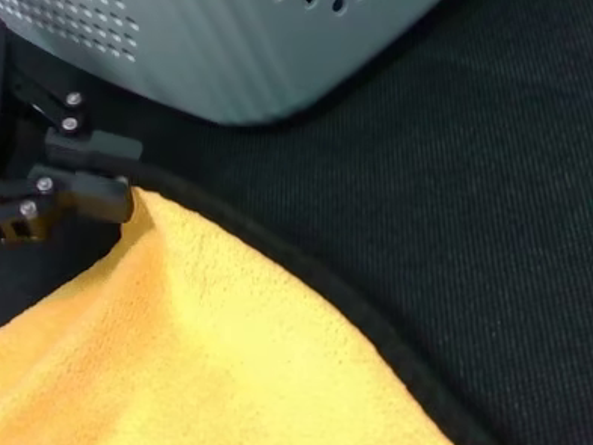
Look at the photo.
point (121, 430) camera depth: 292 mm
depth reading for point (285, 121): 381 mm
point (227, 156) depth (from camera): 381 mm
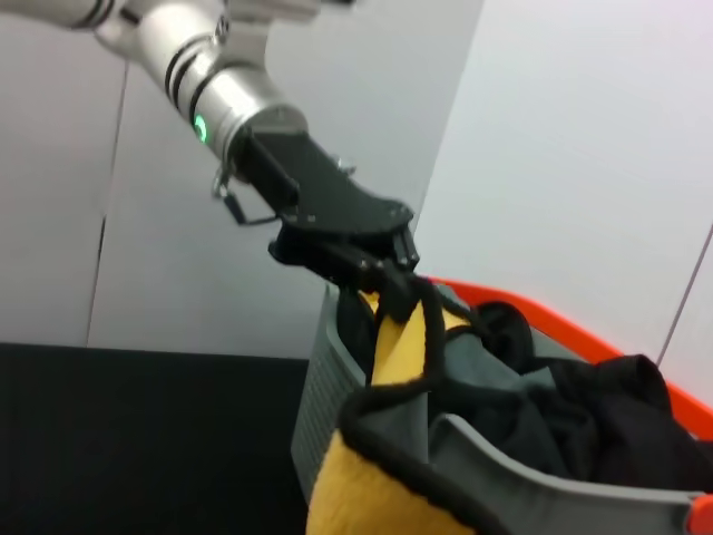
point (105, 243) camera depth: 758 mm
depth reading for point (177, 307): 818 mm
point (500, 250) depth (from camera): 780 mm
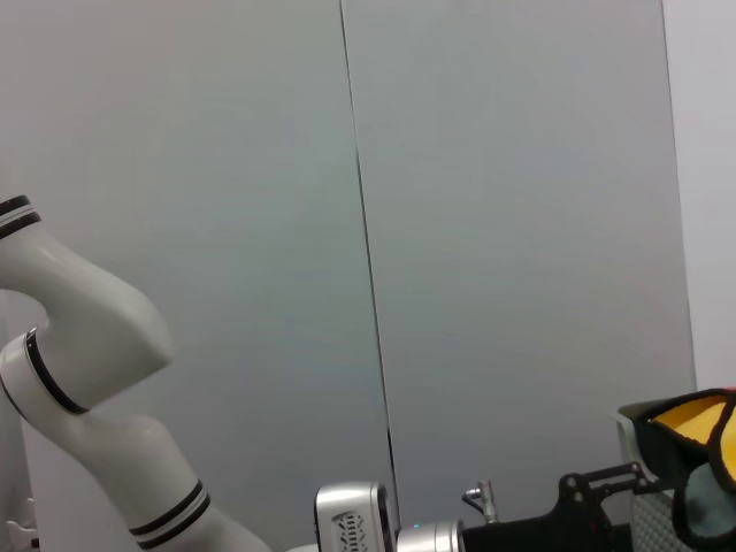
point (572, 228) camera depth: 846 mm
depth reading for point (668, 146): 863 mm
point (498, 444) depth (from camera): 837 mm
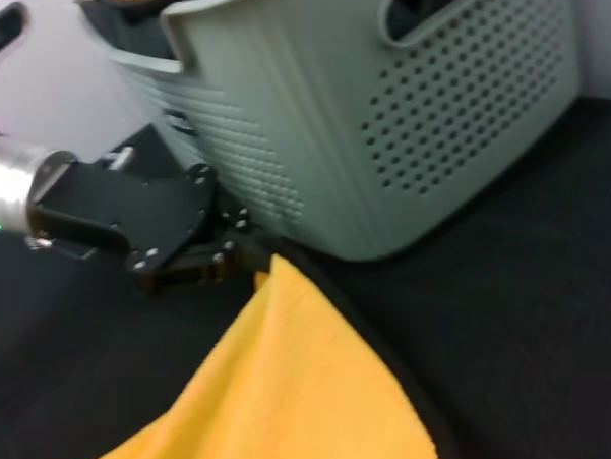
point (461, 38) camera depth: 350 mm
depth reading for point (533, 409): 280 mm
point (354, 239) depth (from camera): 387 mm
